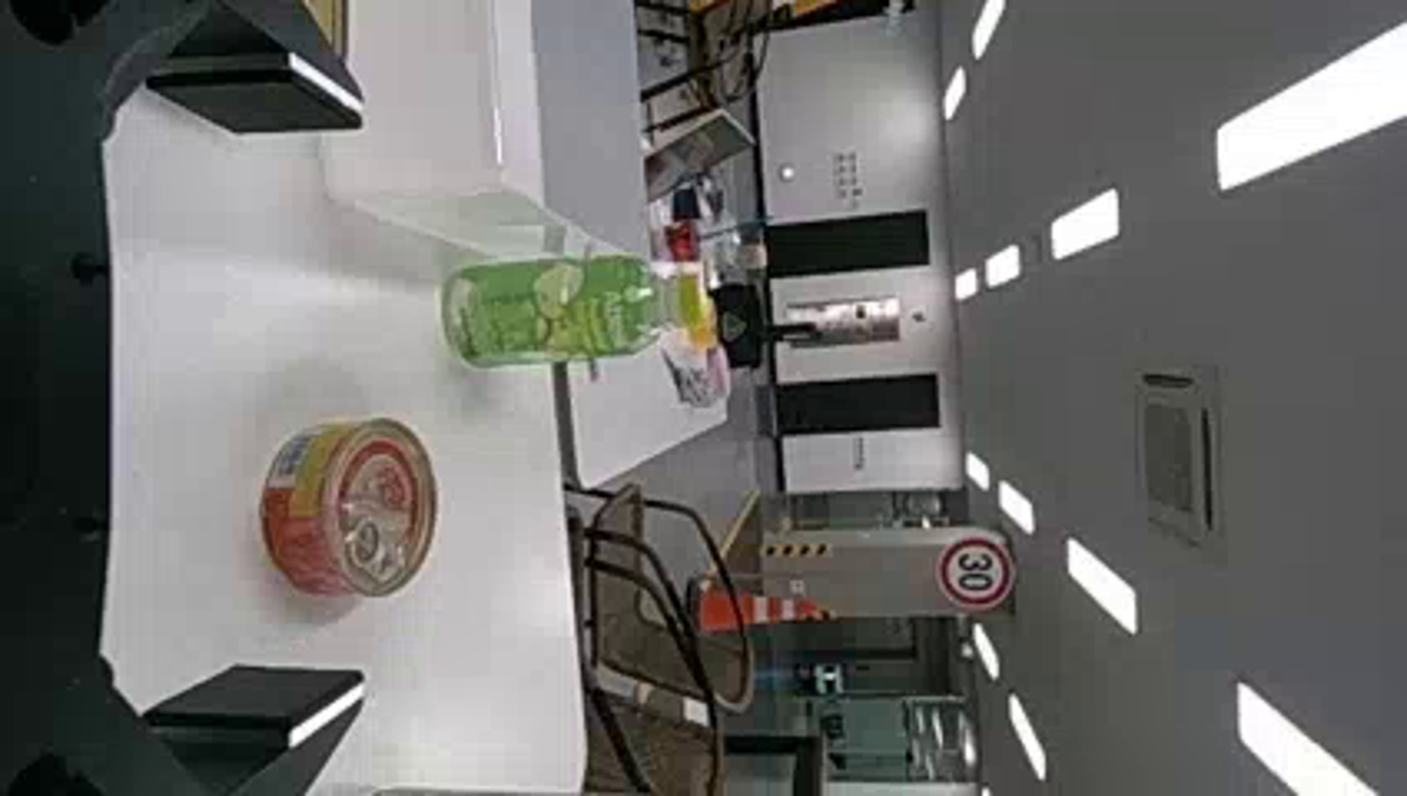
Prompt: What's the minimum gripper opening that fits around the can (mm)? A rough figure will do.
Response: 79 mm

